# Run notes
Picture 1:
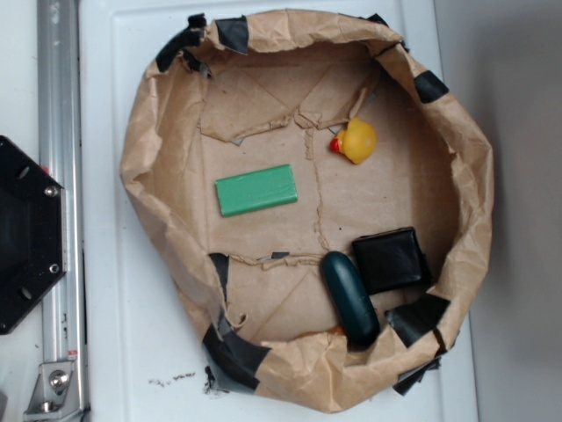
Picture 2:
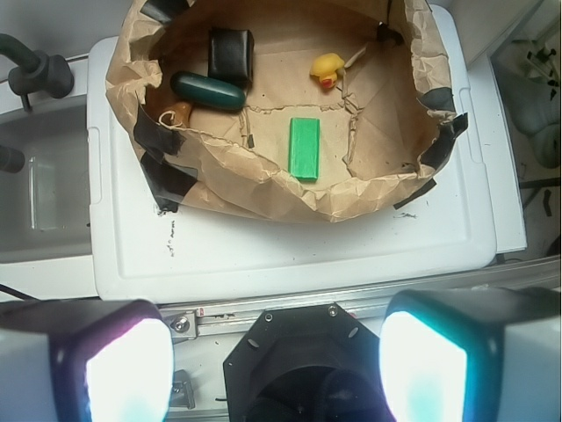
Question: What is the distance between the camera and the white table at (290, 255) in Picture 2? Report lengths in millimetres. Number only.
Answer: 290

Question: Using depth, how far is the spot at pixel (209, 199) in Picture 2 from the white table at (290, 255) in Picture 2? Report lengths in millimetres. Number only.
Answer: 98

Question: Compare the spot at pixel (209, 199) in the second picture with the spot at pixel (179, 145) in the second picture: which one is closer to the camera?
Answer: spot at pixel (179, 145) in the second picture

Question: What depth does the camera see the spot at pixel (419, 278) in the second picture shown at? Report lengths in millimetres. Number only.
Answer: 286

